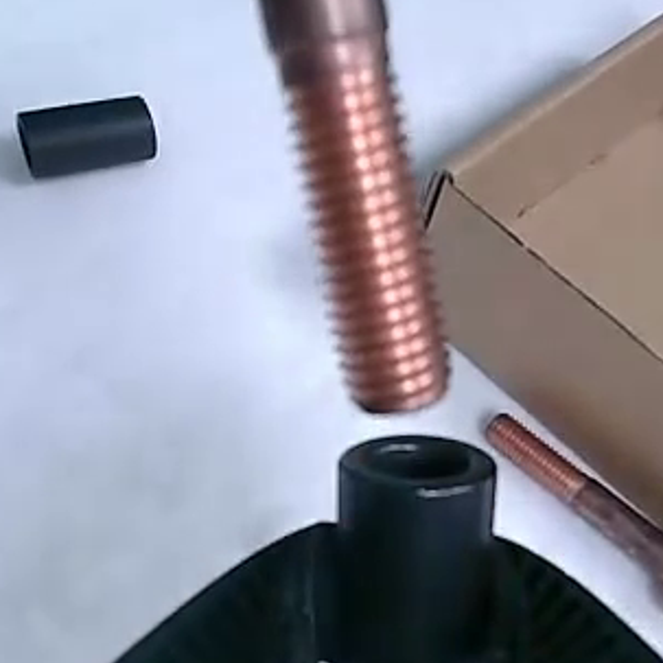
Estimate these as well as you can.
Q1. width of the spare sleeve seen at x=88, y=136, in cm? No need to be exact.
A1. 2

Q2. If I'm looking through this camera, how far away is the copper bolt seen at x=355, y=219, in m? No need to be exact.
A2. 0.09

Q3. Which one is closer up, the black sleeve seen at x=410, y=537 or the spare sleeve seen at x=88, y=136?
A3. black sleeve

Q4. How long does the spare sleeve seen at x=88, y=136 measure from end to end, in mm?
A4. 36

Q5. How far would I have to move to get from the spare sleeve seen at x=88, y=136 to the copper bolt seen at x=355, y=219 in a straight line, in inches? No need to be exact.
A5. 8

